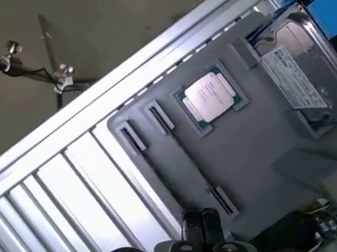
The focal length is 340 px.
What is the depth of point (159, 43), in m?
0.367
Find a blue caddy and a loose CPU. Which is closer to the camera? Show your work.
Blue caddy: at (316, 74), depth ≈ 24.7 cm
Loose CPU: at (209, 98), depth ≈ 34.8 cm
Comparison: 24.7 < 34.8
Closer: blue caddy
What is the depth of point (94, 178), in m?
0.369
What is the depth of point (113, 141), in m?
0.370
